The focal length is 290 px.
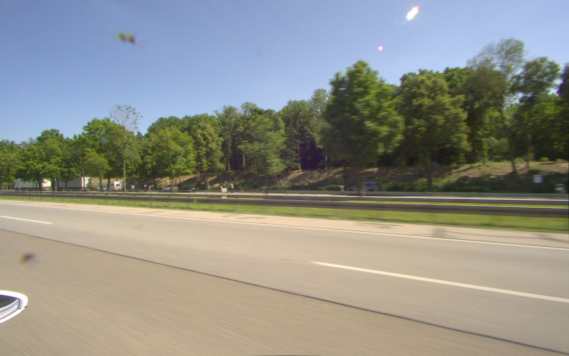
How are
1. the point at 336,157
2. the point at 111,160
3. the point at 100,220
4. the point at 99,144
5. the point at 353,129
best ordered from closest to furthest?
the point at 100,220 → the point at 353,129 → the point at 336,157 → the point at 99,144 → the point at 111,160

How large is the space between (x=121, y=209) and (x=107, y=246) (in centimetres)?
1176

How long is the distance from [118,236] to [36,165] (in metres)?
60.9

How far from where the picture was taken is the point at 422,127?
114 ft

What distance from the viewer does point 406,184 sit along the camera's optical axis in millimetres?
45598

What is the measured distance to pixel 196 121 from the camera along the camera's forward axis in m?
71.0

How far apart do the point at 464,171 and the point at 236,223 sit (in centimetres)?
4320

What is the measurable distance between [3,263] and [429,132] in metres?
37.5

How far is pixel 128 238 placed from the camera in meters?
8.09

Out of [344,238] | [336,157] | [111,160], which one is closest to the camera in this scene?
[344,238]

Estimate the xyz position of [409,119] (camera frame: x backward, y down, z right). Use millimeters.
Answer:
(-38471, -8087, 16448)

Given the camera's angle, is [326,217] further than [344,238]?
Yes

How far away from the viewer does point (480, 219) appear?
1253 centimetres

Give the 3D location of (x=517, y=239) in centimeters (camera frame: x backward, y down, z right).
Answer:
(-787, 146, 629)

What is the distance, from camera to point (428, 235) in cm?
852

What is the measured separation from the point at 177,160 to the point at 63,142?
34.9m

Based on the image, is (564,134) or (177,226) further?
(564,134)

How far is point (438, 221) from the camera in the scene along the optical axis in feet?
42.5

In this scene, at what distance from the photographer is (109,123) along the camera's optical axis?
46.8 metres

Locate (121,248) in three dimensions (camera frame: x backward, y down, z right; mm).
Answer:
(-6795, 1455, -3823)

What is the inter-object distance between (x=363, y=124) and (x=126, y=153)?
37687mm

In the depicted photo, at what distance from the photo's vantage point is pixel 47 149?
55807 mm

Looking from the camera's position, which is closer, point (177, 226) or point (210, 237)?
point (210, 237)
